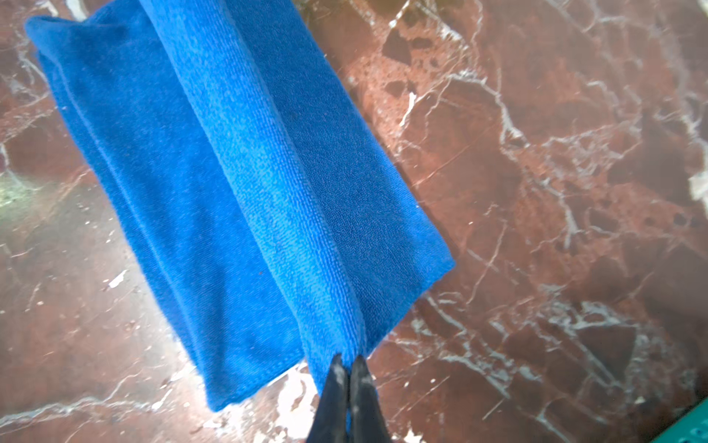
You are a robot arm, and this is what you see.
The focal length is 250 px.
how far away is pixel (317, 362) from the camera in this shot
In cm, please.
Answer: around 11 cm
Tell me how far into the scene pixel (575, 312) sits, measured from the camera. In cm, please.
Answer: around 18 cm
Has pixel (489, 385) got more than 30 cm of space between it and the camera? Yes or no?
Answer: no
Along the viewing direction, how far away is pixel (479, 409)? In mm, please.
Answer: around 173 mm
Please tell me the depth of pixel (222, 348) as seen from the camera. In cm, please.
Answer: around 16 cm
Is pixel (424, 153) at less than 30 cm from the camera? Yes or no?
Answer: yes
